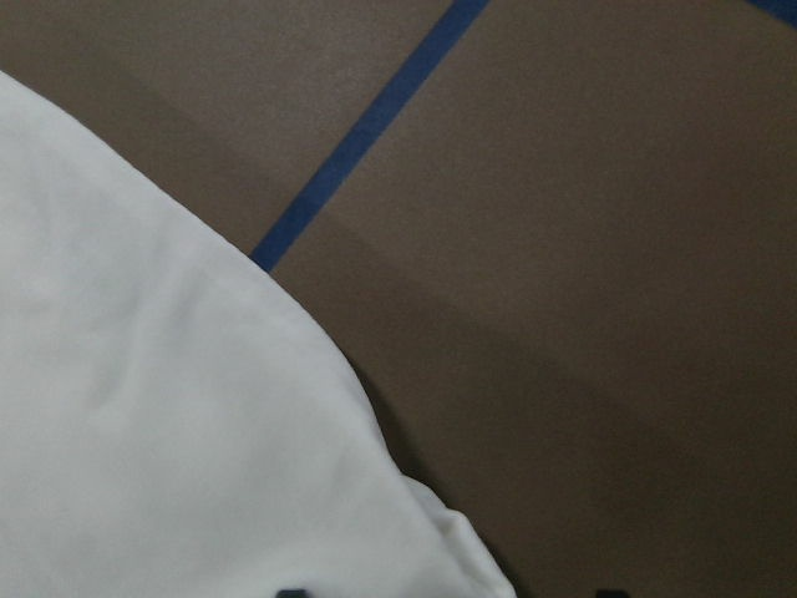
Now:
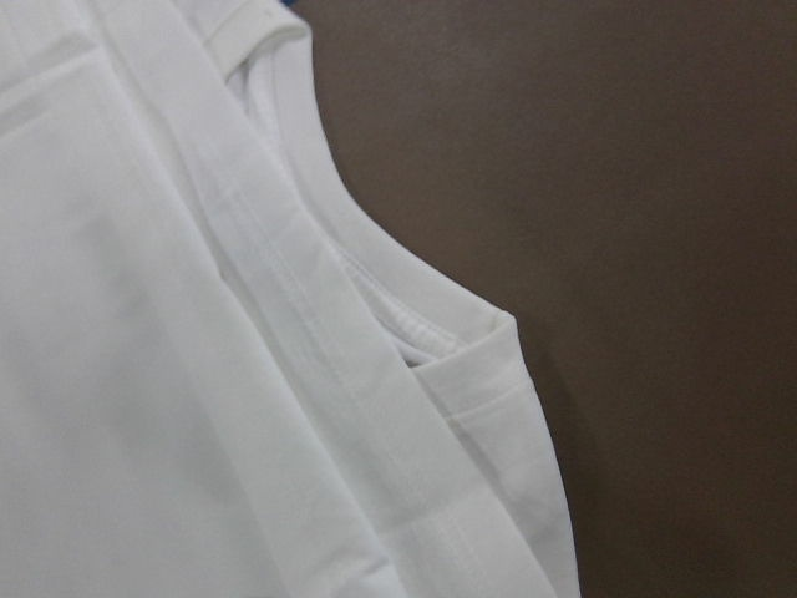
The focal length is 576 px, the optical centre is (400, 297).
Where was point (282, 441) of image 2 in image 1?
out of view
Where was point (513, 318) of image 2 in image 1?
out of view
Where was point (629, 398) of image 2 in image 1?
out of view
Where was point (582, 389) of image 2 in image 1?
out of view
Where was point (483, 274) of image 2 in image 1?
out of view
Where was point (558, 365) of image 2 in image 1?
out of view
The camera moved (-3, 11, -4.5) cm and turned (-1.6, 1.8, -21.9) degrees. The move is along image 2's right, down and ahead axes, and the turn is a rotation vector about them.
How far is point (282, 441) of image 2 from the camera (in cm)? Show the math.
In image 1: out of view, so can't triangulate
Depth ≈ 21.1 cm
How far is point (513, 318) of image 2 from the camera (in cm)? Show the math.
In image 1: out of view, so can't triangulate
Depth ≈ 20.7 cm
